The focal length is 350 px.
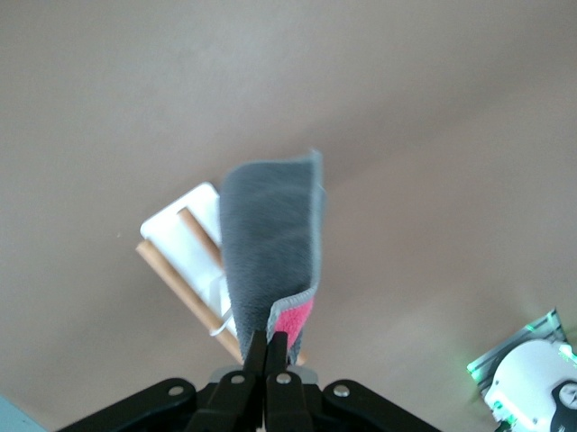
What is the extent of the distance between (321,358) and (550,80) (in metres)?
0.54

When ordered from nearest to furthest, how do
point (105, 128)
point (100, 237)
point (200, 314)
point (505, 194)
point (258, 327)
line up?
point (258, 327)
point (200, 314)
point (105, 128)
point (100, 237)
point (505, 194)

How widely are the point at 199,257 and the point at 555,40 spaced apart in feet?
1.91

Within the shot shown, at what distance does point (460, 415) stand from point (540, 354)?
0.621 feet

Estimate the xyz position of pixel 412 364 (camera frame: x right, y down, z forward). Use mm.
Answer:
(211, 253, 605)

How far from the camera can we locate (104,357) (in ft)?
1.59

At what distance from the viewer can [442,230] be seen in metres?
0.54

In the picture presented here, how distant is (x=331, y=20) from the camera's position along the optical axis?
42.3 cm

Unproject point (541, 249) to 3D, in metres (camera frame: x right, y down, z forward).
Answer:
(0.427, 0.051, 0.591)

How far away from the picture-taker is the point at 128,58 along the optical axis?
1.283 feet

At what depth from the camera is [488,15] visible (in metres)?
0.46

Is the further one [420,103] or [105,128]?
[420,103]

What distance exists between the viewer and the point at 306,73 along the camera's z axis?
43.4 centimetres

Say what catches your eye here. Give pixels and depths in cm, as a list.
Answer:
- rack (195, 261): 46.8 cm

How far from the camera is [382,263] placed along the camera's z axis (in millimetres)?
535

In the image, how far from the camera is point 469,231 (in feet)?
1.81

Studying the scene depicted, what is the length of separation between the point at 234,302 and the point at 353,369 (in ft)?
1.51

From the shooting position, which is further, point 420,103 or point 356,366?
point 356,366
